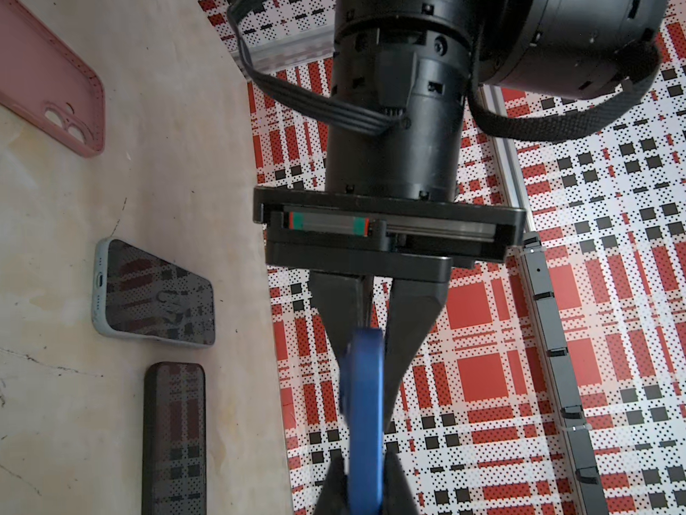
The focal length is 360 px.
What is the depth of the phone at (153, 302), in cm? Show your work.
Physical size ~ 6.9 cm
Edge pixels: (149, 338), (160, 258)
Size in pixels = sqrt((160 - 149)**2 + (338 - 258)**2) = 81 px
Depth = focal length * physical size / size in pixels = 360 * 6.9 / 81 = 30.7 cm
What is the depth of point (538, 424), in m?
0.571
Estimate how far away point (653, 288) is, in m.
0.573
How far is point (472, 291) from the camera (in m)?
0.625
